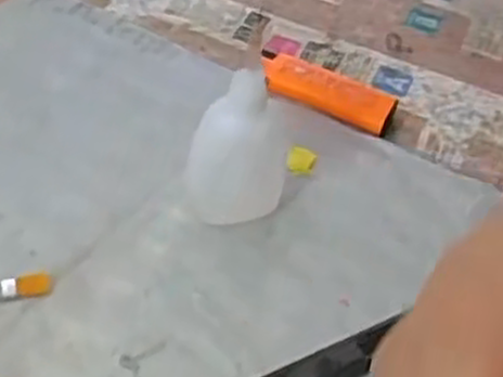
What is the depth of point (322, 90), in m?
0.45
